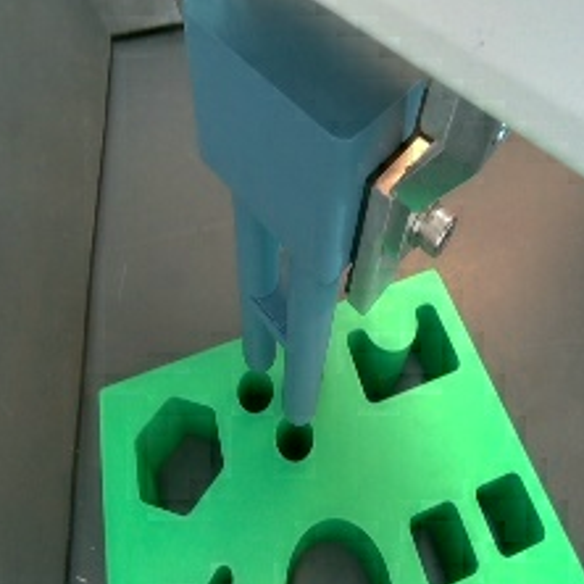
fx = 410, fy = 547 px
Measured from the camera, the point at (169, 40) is 0.494 metres away.
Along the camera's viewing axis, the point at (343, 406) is 0.245 metres out.
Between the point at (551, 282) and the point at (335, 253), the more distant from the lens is the point at (551, 282).
